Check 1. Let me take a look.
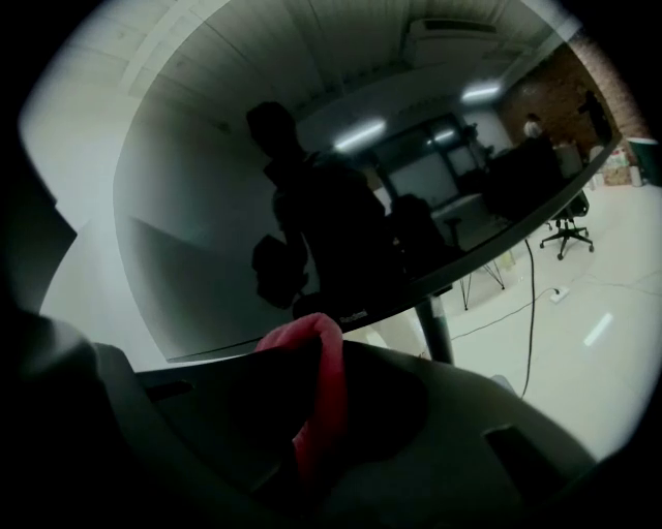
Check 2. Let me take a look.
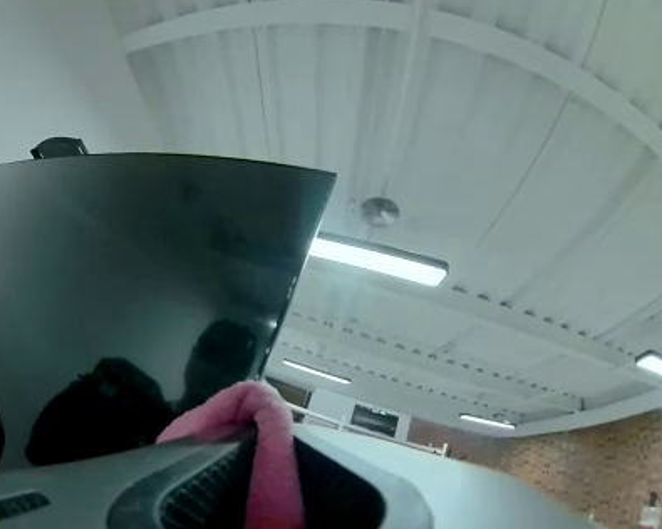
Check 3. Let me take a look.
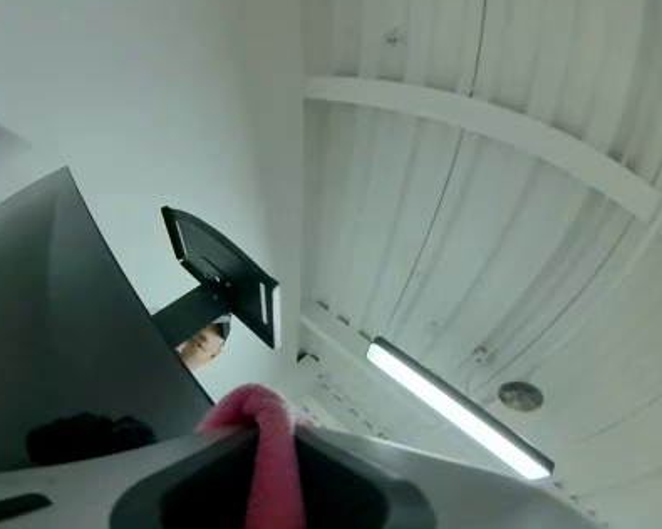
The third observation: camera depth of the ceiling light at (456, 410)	107.4cm.
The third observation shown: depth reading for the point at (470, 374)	143.5cm.
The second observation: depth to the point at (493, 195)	135.8cm.
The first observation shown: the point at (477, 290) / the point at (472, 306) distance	22.4cm.
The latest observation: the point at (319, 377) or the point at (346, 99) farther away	The point at (319, 377).
